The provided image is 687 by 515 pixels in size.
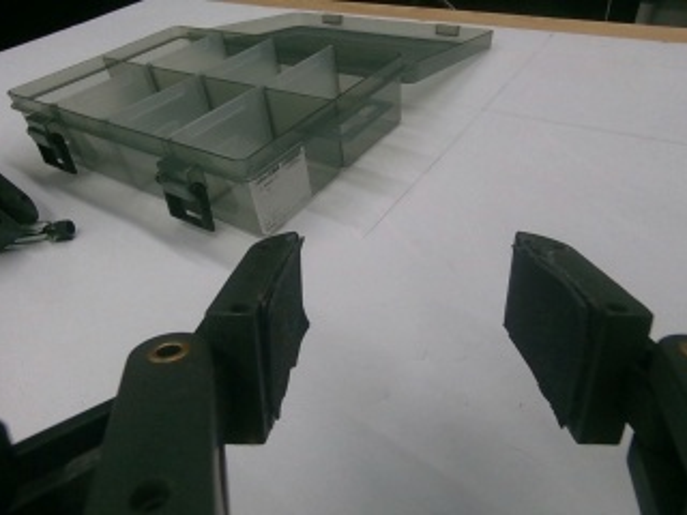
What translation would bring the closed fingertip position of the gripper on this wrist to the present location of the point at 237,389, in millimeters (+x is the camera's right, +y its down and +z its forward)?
(-32, 15, -36)

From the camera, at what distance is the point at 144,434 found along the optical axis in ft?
0.181

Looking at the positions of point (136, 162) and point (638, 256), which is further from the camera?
point (136, 162)

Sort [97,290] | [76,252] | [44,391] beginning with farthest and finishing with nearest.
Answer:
1. [76,252]
2. [97,290]
3. [44,391]

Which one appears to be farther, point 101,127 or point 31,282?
point 101,127

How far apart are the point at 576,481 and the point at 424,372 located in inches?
2.10

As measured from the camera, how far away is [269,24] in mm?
470

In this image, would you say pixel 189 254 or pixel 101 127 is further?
pixel 101 127

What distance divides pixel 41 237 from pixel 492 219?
8.41 inches

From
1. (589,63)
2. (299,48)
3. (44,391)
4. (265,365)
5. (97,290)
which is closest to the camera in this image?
(265,365)

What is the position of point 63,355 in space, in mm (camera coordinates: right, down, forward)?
(-104, 37, 179)

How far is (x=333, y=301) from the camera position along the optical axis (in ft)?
0.598

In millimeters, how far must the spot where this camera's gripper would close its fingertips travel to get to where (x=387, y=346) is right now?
58

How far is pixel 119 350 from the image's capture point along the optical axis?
0.583 ft

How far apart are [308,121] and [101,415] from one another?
0.540 feet

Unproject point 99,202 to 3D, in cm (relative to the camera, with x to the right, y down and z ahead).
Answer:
(-13.0, -2.9, 25.6)

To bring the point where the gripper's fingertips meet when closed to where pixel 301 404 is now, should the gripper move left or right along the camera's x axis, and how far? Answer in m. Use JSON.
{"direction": "left", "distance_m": 0.028}

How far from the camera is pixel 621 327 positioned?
6.9 centimetres

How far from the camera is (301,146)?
20.9 centimetres

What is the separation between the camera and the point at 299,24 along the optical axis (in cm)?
45.7

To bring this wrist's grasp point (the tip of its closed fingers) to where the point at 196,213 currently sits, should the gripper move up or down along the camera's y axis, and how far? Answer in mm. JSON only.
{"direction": "up", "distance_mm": 26}

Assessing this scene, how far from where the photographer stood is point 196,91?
0.269 metres

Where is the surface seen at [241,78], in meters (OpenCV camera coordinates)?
(-0.063, -0.111, 0.293)

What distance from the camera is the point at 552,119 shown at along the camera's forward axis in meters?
0.267

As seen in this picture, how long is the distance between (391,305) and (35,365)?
134mm

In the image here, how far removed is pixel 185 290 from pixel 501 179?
0.157 metres

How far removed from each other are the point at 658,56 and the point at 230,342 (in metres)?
0.376
